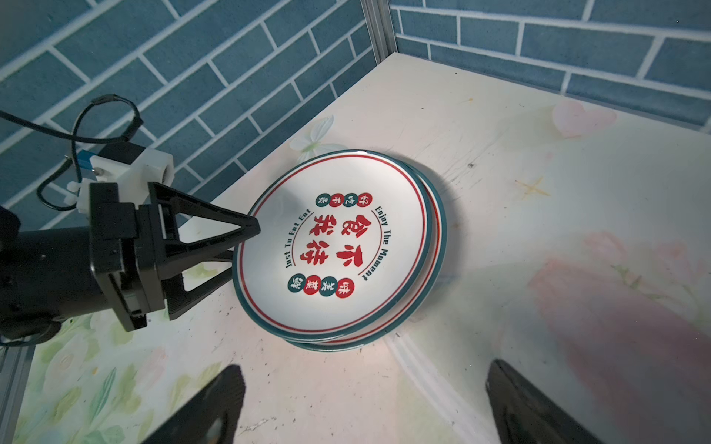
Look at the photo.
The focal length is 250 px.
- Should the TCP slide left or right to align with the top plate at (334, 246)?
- Left
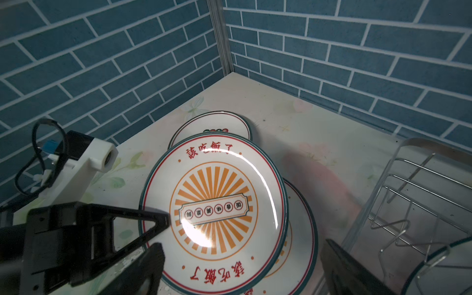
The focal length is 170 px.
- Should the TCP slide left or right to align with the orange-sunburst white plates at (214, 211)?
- Left
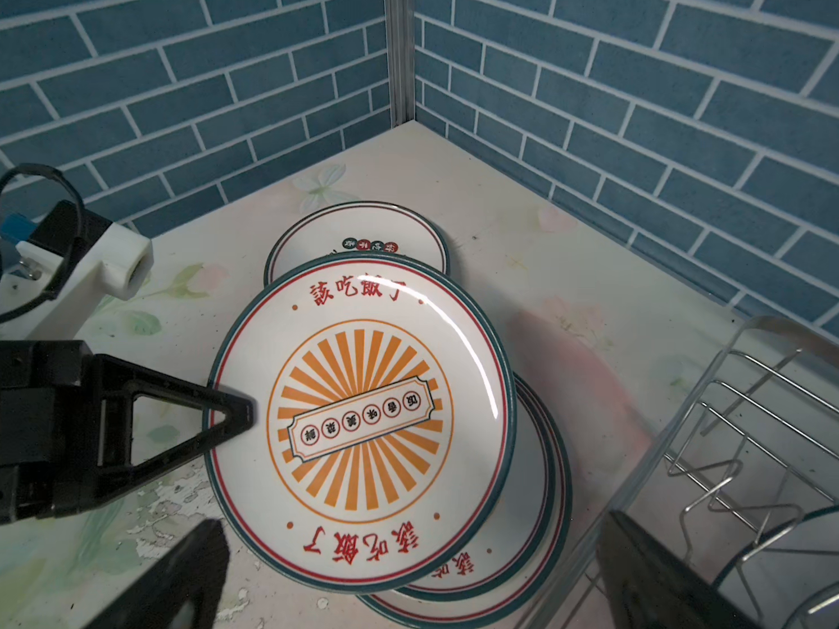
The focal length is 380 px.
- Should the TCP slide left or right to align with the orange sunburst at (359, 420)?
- Left
